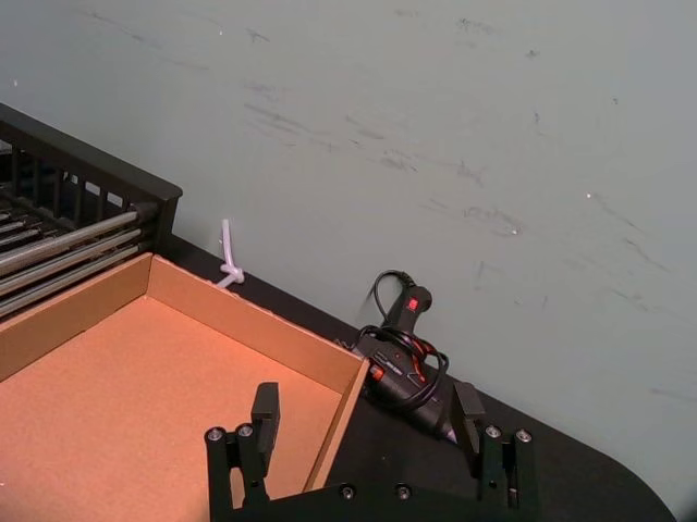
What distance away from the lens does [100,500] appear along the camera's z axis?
0.704ft

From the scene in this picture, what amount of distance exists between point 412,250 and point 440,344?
0.100 metres

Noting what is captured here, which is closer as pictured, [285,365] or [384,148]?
[285,365]

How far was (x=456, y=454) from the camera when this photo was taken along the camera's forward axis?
1.081ft

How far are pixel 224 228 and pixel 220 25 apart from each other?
0.187m

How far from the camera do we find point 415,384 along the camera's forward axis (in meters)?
0.335

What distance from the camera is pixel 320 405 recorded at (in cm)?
32.4

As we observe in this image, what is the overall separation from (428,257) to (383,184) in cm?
7.8

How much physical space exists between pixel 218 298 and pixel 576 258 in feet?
0.979

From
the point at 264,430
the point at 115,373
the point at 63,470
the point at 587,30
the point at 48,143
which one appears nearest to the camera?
the point at 264,430

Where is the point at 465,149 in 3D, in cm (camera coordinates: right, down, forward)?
(9.5, -9.8, 35.4)

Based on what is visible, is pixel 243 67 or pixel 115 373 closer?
pixel 115 373

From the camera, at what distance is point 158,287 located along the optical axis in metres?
0.354

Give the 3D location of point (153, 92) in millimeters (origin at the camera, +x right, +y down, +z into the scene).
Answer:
(-195, -173, 420)

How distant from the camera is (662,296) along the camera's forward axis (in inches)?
13.84

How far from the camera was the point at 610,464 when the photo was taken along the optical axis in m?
0.385

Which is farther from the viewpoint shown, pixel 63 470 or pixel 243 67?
pixel 243 67

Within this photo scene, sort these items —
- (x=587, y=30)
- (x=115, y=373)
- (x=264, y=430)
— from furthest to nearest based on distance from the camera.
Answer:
(x=587, y=30) → (x=115, y=373) → (x=264, y=430)

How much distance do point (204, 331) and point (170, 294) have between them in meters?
0.042

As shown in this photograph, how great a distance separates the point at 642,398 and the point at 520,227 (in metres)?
0.196

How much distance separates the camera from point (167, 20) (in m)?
0.390

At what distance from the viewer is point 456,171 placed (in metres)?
0.362

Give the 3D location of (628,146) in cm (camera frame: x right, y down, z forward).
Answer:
(21.0, -9.2, 32.1)
